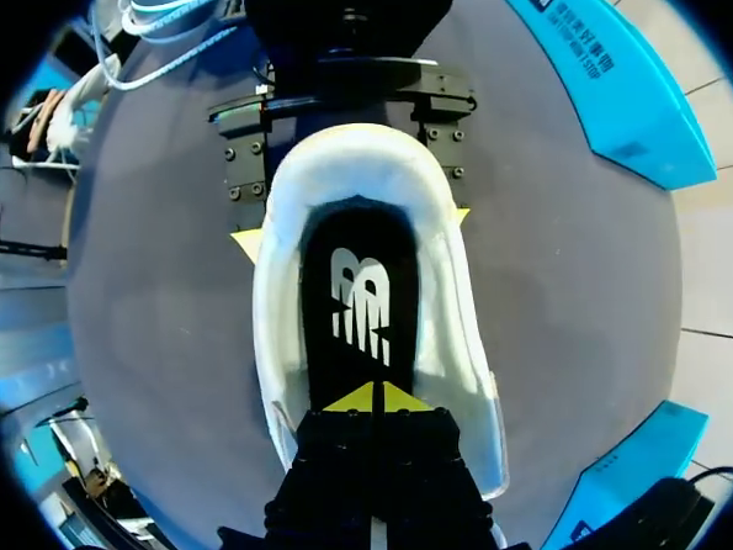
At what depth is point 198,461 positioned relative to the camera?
0.158 m

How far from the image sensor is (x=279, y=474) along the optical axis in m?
0.163

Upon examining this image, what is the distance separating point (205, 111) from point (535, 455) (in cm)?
45.9

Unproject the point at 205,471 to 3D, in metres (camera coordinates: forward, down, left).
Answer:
(0.158, 0.184, 0.160)

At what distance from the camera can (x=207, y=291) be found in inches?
6.48

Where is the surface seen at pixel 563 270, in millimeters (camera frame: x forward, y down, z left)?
(178, -6, -170)

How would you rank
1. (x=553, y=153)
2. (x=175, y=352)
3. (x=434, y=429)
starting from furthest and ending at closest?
(x=553, y=153)
(x=175, y=352)
(x=434, y=429)

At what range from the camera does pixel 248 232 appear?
0.113 meters

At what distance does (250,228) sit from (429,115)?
10.1 centimetres

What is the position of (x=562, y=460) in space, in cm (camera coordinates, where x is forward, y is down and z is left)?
(17.5, 21.2, -22.4)

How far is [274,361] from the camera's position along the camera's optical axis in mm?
92

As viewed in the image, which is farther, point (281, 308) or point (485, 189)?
point (485, 189)

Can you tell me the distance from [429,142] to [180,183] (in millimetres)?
192

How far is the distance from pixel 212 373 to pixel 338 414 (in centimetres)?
13.7

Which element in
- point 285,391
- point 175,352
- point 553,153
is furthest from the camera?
point 553,153

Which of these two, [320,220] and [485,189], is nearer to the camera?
[320,220]

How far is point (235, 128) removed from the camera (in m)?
0.098

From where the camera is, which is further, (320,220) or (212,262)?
(212,262)

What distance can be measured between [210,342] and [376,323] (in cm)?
13.2

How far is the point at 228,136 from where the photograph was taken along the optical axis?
101 mm

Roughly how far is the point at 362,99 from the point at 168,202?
17.6 centimetres

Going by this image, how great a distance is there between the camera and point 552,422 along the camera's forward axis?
0.175 metres

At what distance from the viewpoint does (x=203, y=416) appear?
16.1 cm
